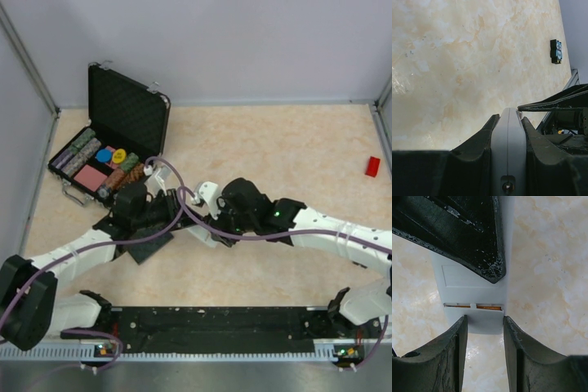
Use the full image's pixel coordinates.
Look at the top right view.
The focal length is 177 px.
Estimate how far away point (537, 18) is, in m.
0.468
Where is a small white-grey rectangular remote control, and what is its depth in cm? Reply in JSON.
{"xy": [508, 155], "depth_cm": 7.8}
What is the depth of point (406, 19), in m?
0.200
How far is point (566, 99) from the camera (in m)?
0.163
